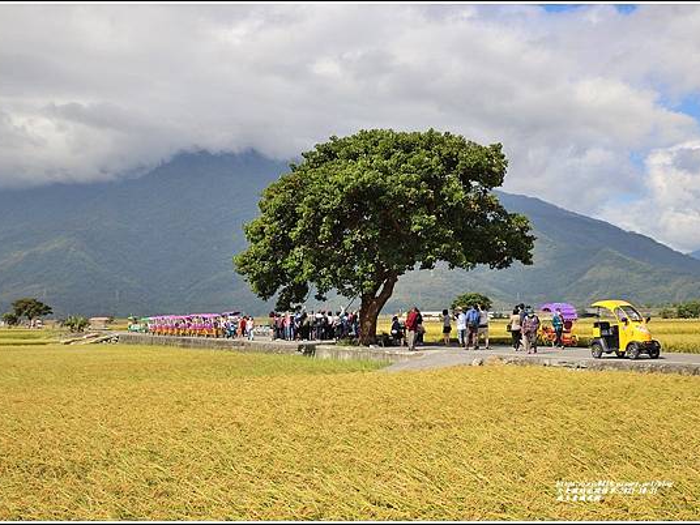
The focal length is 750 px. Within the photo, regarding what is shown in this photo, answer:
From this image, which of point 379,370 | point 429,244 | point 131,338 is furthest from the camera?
point 131,338

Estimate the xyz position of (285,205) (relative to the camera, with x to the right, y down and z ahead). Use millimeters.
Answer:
(-2752, -2421, 31791)

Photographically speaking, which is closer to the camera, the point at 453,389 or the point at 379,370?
the point at 453,389

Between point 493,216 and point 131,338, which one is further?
point 131,338

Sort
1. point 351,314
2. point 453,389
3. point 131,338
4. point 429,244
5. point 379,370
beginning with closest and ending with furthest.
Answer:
point 453,389, point 379,370, point 429,244, point 351,314, point 131,338

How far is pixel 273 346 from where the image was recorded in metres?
31.2

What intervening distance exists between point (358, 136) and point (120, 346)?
67.1 feet

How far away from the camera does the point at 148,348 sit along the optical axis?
40351 millimetres

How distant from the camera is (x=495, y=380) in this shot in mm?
16301

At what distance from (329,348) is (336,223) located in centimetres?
491

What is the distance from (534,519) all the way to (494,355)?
49.6 feet

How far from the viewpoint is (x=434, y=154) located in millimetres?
30144

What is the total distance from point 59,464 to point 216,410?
4.12 meters

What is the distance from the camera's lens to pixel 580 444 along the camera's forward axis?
365 inches

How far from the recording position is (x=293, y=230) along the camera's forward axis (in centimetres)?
2995

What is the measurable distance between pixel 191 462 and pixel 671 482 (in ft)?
17.1

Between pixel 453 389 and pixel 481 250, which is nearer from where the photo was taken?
pixel 453 389

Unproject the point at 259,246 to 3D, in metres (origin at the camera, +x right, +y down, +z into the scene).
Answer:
(-3.90, -0.70, 32.11)

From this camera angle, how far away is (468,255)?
3008 cm

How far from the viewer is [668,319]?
2614 inches

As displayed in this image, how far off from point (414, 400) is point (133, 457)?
579 centimetres

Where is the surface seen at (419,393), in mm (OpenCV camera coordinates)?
(1343, 2521, 14331)

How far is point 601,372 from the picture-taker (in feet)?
57.9
